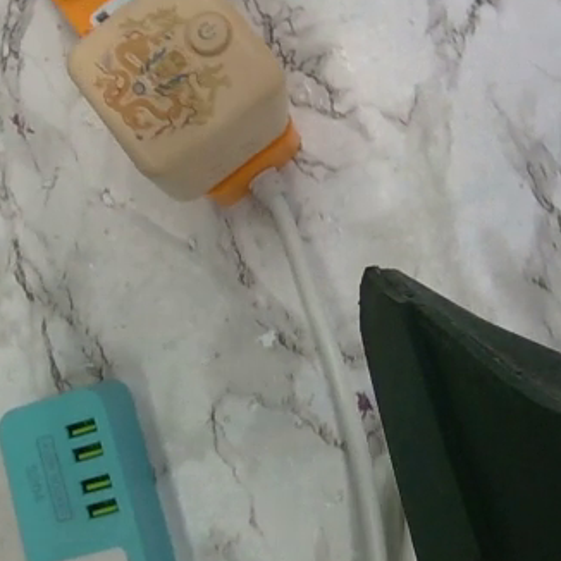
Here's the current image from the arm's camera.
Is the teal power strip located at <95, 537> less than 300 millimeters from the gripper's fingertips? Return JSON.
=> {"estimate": true}
